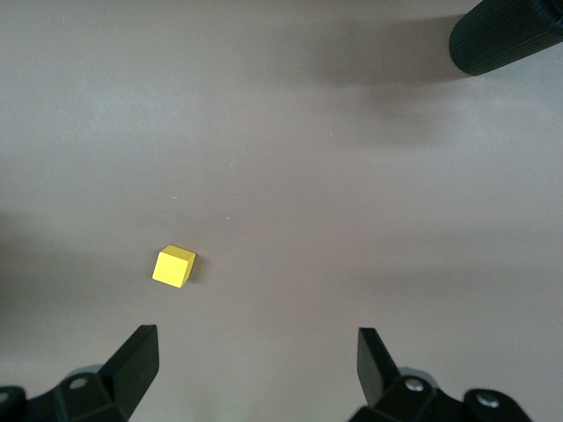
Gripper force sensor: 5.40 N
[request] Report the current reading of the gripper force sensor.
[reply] The gripper force sensor reads 5.40 N.
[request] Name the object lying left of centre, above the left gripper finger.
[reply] A small yellow block
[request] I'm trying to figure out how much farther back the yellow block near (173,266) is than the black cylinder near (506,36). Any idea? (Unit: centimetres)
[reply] 14.7
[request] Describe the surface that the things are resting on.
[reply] They are on a smooth, plain grey surface.
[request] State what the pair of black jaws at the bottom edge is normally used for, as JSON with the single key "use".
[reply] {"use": "grasping and holding objects"}
